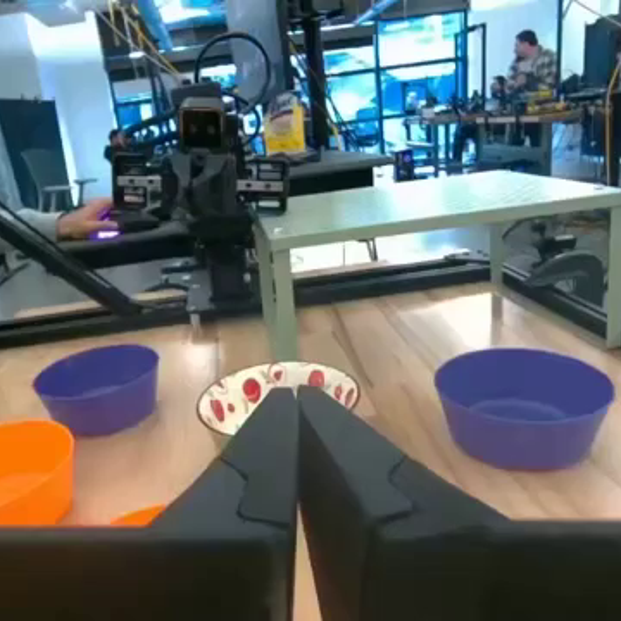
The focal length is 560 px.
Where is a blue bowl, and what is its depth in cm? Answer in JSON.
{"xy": [88, 376], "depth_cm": 56.2}
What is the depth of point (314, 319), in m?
0.706
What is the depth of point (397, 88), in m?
4.401
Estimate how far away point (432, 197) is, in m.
0.569
